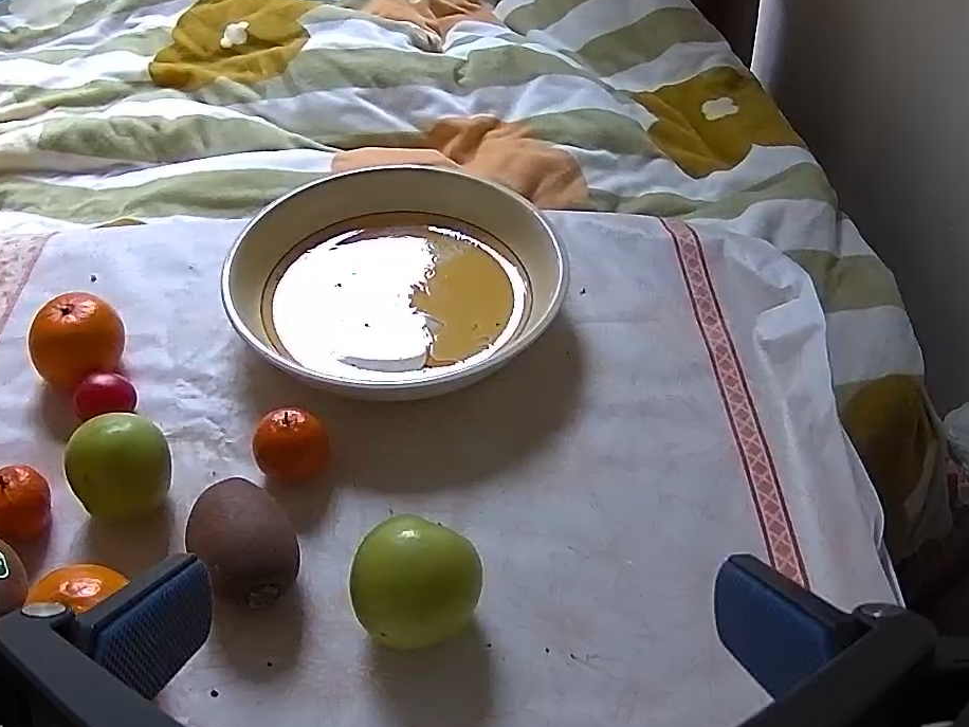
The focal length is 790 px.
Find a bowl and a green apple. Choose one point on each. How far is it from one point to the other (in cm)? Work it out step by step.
Bowl: at (378, 200), depth: about 50.7 cm
Green apple: at (413, 567), depth: about 29.8 cm
Offset across the image: about 19.1 cm
Depth offset = 50.7 - 29.8 = 20.9 cm
Straight-line distance = sqrt(offset across the image^2 + depth offset^2) = sqrt(19.1^2 + 20.9^2) = 28.3 cm
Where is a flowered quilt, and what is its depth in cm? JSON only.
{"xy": [565, 75], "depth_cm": 94.2}
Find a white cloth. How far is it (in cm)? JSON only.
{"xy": [589, 467], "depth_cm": 38.7}
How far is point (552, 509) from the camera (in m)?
0.370
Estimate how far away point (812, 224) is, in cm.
73.2
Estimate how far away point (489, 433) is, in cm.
40.1
